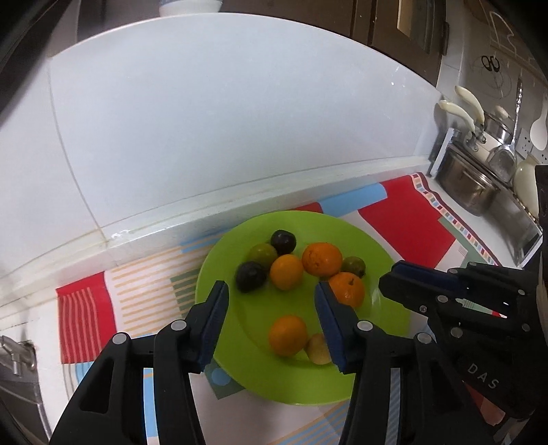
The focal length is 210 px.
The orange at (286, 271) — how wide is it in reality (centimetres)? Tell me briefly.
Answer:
Looks like 3.4 cm.
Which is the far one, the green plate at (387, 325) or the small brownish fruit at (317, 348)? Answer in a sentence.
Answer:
That's the green plate.
